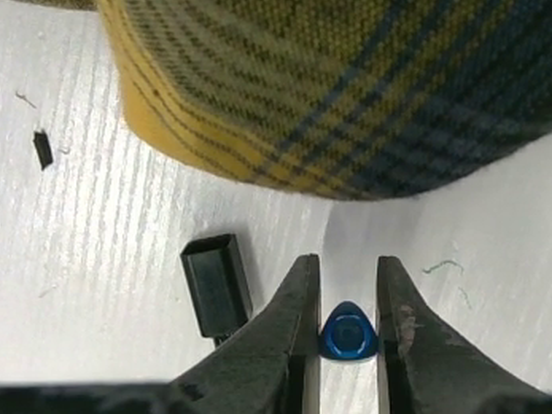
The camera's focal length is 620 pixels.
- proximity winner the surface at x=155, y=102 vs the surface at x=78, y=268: The surface at x=155, y=102
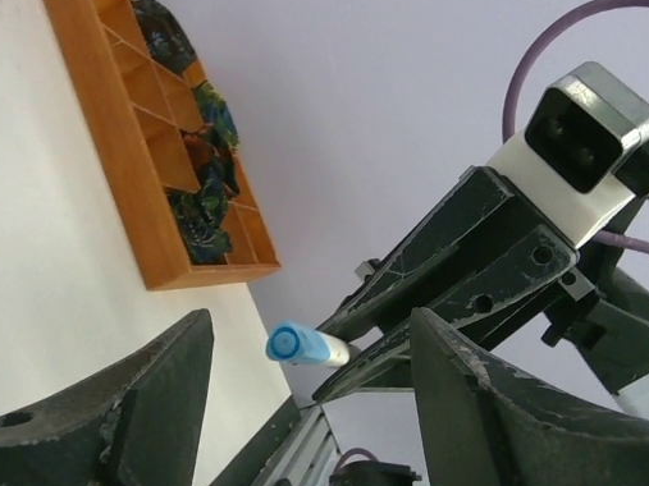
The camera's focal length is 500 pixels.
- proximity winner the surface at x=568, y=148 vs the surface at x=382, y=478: The surface at x=568, y=148
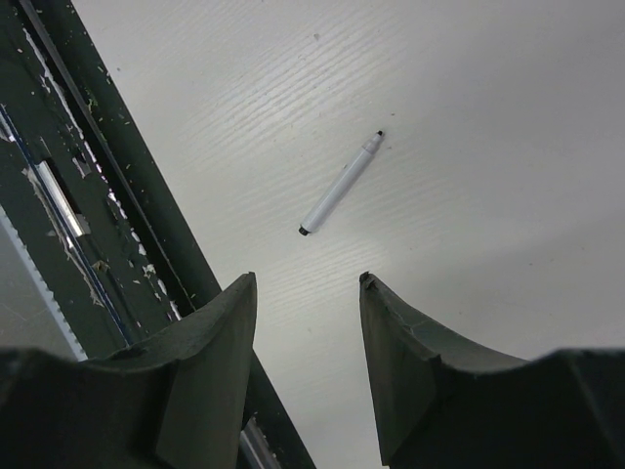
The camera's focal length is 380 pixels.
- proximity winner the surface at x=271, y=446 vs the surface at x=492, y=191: The surface at x=492, y=191
